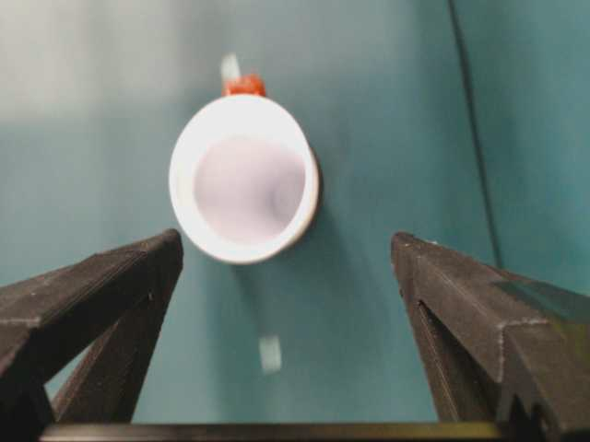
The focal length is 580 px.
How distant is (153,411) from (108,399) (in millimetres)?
287

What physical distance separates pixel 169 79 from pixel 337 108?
11.5 centimetres

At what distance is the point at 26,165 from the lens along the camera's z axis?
15.02 inches

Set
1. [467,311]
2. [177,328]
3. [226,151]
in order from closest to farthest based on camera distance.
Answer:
[467,311] < [226,151] < [177,328]

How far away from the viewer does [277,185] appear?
1.186 feet

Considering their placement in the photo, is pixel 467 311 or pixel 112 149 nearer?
pixel 467 311

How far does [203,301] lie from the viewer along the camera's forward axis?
0.37 m

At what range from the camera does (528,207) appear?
1.229 ft

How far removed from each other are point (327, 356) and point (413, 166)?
13.6 centimetres

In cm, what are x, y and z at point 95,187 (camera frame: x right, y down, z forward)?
(-14.0, -4.0, 38.0)

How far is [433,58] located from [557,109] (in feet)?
0.29

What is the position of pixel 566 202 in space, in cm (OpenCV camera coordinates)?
(17.0, -3.0, 37.5)

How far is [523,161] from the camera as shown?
378 mm

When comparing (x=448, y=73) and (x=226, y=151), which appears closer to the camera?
(x=226, y=151)

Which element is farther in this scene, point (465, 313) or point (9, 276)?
point (9, 276)

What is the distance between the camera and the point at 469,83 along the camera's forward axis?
0.38 m

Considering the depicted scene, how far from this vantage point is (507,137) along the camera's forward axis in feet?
1.24

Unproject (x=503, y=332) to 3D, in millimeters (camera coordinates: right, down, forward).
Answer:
(23, 10, 68)

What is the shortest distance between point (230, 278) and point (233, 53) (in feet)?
0.50

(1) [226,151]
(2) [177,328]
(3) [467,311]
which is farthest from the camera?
(2) [177,328]

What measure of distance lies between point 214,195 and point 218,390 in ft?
0.41

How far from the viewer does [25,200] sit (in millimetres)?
379

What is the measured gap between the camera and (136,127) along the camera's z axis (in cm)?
38.3
